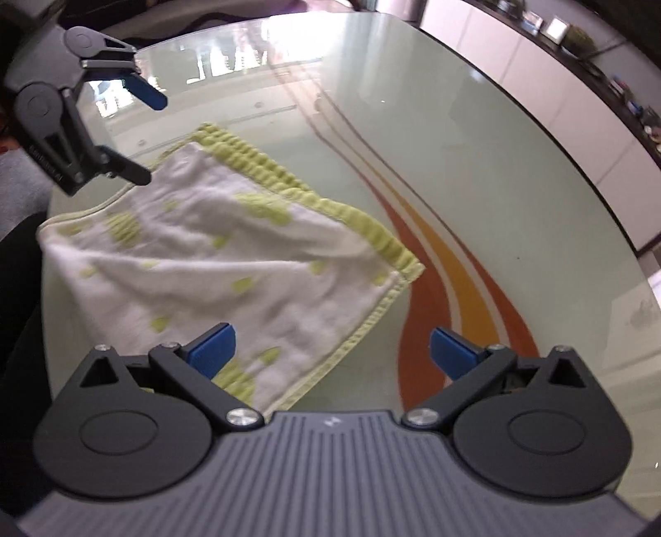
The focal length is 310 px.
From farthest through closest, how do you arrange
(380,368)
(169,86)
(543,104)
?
1. (543,104)
2. (169,86)
3. (380,368)

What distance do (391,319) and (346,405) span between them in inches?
2.89

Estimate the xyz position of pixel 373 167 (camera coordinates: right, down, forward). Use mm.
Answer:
(38, -91, 298)

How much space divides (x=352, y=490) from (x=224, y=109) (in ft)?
1.265

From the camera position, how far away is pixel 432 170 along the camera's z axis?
30.7 centimetres

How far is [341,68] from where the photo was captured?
0.395m

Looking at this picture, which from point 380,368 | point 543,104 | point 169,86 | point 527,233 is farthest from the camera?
point 543,104

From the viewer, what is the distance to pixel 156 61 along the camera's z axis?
0.382 meters

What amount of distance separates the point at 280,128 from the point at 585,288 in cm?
39.0

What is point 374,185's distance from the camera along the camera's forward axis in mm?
288

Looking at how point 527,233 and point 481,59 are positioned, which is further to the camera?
point 481,59

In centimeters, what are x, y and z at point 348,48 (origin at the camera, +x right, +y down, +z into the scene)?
(2.2, -35.9, 43.5)

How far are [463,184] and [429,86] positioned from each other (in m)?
0.203

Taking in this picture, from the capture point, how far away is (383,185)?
0.289 meters

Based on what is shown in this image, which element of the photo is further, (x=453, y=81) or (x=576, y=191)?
(x=453, y=81)

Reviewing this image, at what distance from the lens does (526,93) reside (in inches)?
47.84

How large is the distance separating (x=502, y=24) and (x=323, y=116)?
166.4 centimetres

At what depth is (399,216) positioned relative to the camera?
0.896 ft

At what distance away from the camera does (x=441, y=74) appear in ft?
1.405

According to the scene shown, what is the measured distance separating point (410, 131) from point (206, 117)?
243 millimetres

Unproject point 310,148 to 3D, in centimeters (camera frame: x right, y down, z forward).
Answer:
(-2.6, -11.3, 30.3)

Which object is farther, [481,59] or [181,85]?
[481,59]

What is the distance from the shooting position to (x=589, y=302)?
25.2cm
